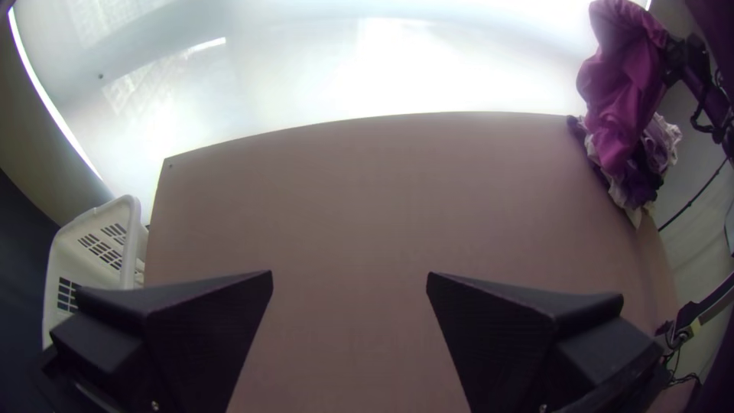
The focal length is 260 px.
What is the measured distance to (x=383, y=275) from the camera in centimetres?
32.0

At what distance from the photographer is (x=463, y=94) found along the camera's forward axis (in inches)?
23.02

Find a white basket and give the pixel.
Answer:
(92, 245)

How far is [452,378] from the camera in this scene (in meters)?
0.25

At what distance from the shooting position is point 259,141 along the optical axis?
437 mm

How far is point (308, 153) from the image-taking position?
42.1 centimetres

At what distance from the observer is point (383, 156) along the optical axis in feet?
1.38

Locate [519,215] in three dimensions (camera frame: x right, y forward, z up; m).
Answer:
(0.280, 0.367, -0.006)

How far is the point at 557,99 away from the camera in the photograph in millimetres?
615

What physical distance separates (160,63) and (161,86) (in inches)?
2.27

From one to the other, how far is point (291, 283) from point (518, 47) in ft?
2.41

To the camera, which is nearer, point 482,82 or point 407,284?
point 407,284

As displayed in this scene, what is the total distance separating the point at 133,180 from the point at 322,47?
65.6 cm

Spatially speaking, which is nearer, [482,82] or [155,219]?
[155,219]

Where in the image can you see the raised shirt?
[624, 85]

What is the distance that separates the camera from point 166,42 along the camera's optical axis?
13.50 inches

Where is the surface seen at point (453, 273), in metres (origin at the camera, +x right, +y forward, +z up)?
(0.138, 0.321, -0.081)

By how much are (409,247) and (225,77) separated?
482mm

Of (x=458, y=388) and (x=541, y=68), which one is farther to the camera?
(x=541, y=68)
